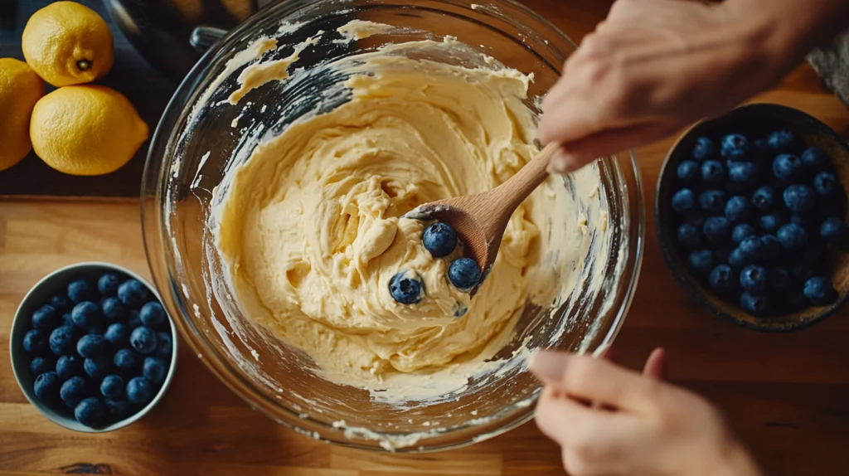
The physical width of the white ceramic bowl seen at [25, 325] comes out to 0.109 meters.
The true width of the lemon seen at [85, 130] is 0.059 meters.
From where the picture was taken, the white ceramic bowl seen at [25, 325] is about 0.553 meters away.
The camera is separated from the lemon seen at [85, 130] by 0.538 meters.
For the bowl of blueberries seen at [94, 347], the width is 0.110 meters.
